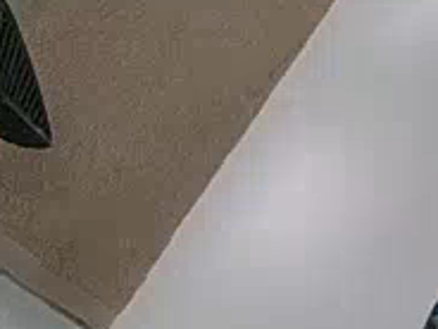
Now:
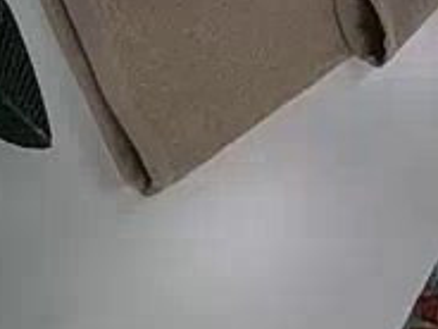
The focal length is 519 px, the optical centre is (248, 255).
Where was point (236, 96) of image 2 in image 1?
[244, 66]
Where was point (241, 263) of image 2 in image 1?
[270, 222]
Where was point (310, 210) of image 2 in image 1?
[336, 166]
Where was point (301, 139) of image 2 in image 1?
[317, 98]
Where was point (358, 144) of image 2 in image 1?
[380, 95]
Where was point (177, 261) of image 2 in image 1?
[206, 225]
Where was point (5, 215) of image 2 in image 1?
[47, 199]
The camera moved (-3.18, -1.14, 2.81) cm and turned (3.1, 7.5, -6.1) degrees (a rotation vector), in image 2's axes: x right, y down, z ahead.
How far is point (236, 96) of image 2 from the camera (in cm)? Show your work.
Same point in image 1: (244, 66)
Lens distortion: small
With the camera's turn undone = (244, 66) rotated by (-3.1, -7.5, 6.1) degrees = (195, 93)
Disparity in x = 195 − 236 = -41 px
Pixels from centre = 195 − 248 = -53 px
Depth = (focal length × move right − pixels from centre × move ahead) / disparity = (519 × (-3.18) − (-53) × 2.81) / (-41) = (-1650.42 − (-148.93)) / (-41) = -1501.49 / (-41) = 36.6 cm
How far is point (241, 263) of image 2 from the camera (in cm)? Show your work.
Same point in image 1: (270, 222)
Lens distortion: small
With the camera's turn undone = (270, 222) rotated by (-3.1, -7.5, 6.1) degrees = (204, 249)
Disparity in x = 204 − 241 = -37 px
Pixels from centre = 204 − 248 = -44 px
Depth = (focal length × move right − pixels from centre × move ahead) / disparity = (519 × (-3.18) − (-44) × 2.81) / (-37) = (-1650.42 − (-123.64)) / (-37) = -1526.78 / (-37) = 41.3 cm
